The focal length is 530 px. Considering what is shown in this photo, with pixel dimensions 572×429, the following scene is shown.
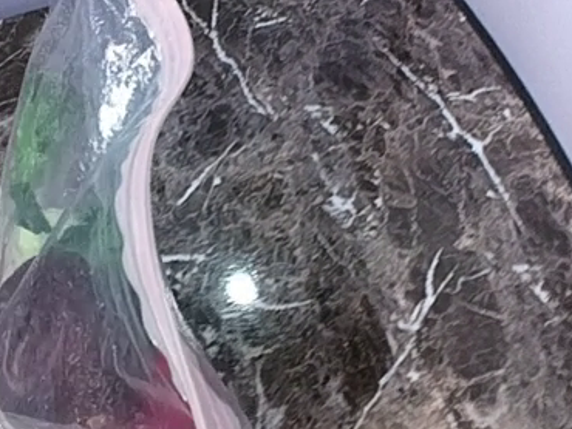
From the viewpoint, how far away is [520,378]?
382 millimetres

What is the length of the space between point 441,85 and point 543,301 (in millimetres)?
255

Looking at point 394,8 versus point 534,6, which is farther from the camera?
point 394,8

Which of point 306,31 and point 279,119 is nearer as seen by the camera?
point 279,119

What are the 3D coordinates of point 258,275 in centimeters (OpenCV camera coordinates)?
(-2.2, 4.9, 42.4)

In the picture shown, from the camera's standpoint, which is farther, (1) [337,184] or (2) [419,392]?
(1) [337,184]

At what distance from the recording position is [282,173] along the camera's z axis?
0.48 meters

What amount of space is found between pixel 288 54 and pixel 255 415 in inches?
15.03

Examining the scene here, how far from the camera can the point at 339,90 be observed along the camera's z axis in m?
0.54

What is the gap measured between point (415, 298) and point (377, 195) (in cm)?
10.2

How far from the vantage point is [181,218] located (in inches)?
17.79

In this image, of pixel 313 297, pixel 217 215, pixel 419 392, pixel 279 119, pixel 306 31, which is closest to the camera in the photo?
pixel 419 392

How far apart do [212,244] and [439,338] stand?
20.1 centimetres

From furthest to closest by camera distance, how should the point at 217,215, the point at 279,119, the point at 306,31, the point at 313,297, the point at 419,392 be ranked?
the point at 306,31
the point at 279,119
the point at 217,215
the point at 313,297
the point at 419,392

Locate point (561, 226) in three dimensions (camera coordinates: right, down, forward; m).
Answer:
(0.264, 0.007, 0.461)

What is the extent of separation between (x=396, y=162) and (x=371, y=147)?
0.03 meters

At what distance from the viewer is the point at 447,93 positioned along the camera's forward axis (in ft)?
1.79

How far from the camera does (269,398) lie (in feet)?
1.22

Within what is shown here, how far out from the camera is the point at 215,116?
51.6 cm

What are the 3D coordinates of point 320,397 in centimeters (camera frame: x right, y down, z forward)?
(2.7, 13.3, 37.3)

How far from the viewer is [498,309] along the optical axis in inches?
16.32

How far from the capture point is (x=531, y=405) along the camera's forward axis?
0.37 meters

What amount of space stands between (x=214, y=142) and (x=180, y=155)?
35 mm
